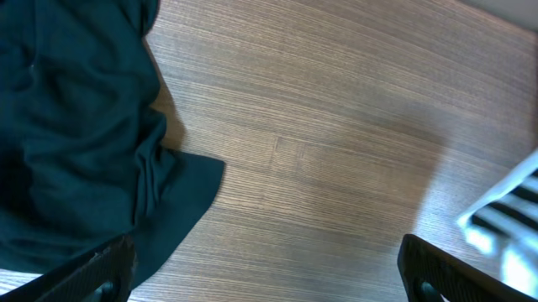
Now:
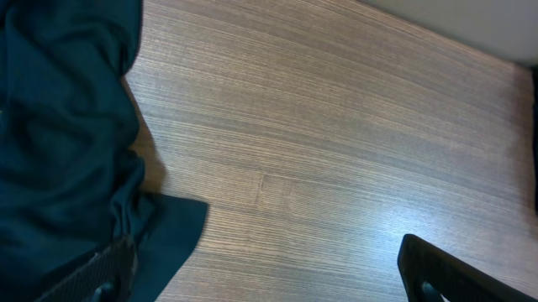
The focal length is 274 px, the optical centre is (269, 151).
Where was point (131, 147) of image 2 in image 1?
[153, 105]
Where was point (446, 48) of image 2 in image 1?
[466, 16]
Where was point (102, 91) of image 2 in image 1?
[125, 51]
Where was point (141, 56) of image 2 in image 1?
[160, 18]
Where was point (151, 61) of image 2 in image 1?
[170, 23]
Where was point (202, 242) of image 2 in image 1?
[218, 198]
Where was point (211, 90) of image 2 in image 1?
[228, 52]
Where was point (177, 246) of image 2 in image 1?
[196, 200]
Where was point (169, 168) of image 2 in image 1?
[188, 127]
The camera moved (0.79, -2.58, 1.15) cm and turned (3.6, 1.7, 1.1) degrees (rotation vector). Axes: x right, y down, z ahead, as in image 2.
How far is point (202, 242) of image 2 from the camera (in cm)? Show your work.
Match in image 1: (218, 198)
Lens distortion: small
Without the rotation = (218, 198) rotated by (-3.6, -1.7, -1.1) degrees = (210, 217)
Shift in y = 217 - 242 = -25 px
Pixels from centre = 217 - 151 = 66 px
Depth = (focal length * move down - pixels from centre * move ahead) / shift = (274 * (-2.58) - 66 * 1.15) / (-25) = (-706.92 - 75.9) / (-25) = -782.82 / (-25) = 31.3 cm
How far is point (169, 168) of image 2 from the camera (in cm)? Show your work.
Match in image 1: (188, 127)
Lens distortion: small
Without the rotation = (188, 127) rotated by (-3.6, -1.7, -1.1) degrees = (179, 146)
Shift in y = 146 - 168 = -22 px
Pixels from centre = 146 - 151 = -5 px
Depth = (focal length * move down - pixels from centre * move ahead) / shift = (274 * (-2.58) - (-5) * 1.15) / (-22) = (-706.92 - (-5.75)) / (-22) = -701.17 / (-22) = 31.9 cm
